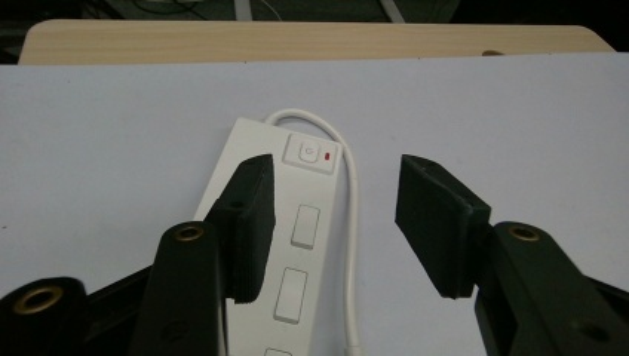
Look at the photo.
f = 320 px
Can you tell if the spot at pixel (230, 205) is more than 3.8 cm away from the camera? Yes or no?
Yes.
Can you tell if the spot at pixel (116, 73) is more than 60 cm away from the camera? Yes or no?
No.
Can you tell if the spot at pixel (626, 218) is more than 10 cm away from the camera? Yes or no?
Yes.
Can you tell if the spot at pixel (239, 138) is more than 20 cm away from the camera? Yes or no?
Yes.
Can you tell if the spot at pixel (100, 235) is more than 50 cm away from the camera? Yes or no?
No.
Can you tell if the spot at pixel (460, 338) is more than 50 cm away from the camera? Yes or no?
No.
